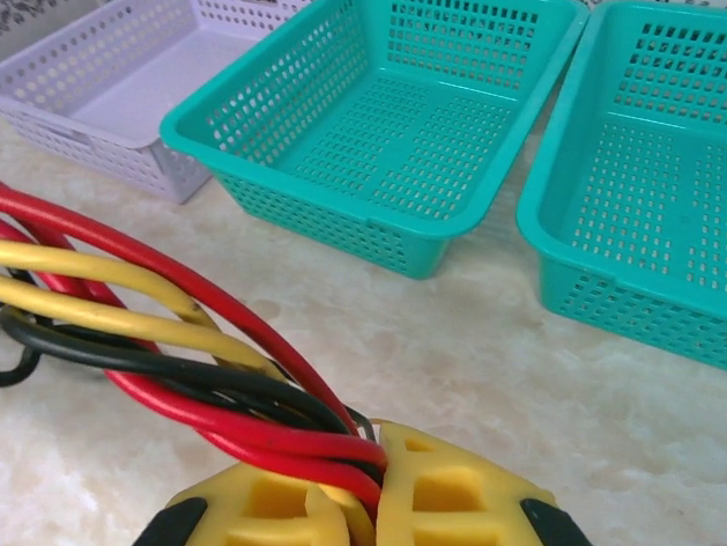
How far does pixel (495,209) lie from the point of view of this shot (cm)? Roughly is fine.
42 centimetres, roughly.
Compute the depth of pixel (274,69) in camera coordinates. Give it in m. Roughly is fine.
Its depth is about 0.43 metres.
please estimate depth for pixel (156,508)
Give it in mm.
Roughly 282 millimetres from the viewpoint.
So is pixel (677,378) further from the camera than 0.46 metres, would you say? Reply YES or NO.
NO
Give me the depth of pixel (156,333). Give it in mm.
63 millimetres.
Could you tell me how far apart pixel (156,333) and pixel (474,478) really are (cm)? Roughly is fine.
Just about 5 centimetres.
